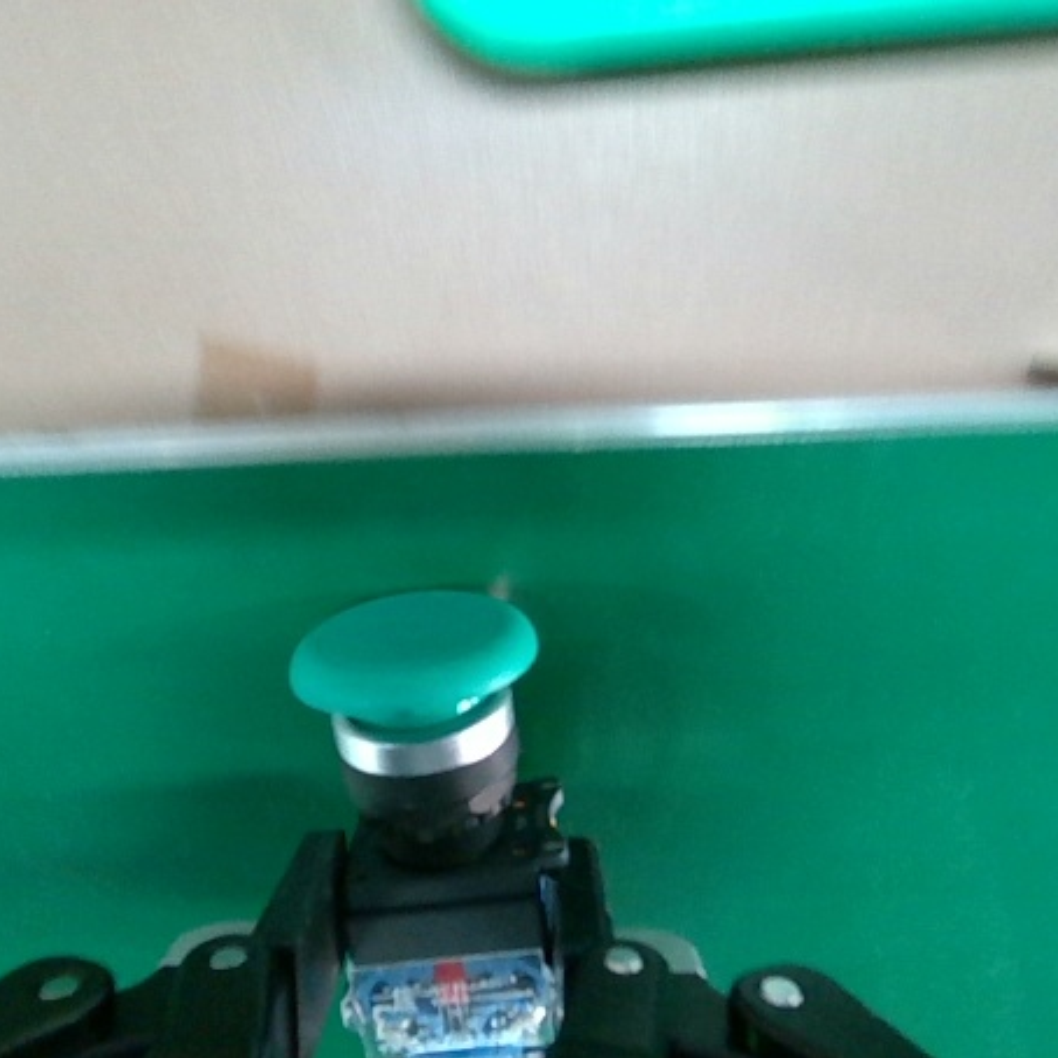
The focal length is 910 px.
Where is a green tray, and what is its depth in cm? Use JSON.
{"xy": [884, 697], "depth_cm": 17.0}
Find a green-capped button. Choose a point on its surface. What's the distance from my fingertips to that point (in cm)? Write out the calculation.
Where the fingertips would meet: pixel (454, 891), depth: about 16.4 cm
Green-capped button: pixel (406, 662), depth: about 14.5 cm
Ahead = object depth - fingertip depth = 14.5 - 16.4 = -1.9 cm
Right of the fingertips: about -0.6 cm
Down from the fingertips: about -4.4 cm
Straight-line distance = sqrt(ahead^2 + right^2 + down^2) = sqrt((-1.9)^2 + (-0.6)^2 + (-4.4)^2) = 4.8 cm
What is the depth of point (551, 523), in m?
0.160
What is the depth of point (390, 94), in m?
0.202
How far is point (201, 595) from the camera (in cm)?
16.5
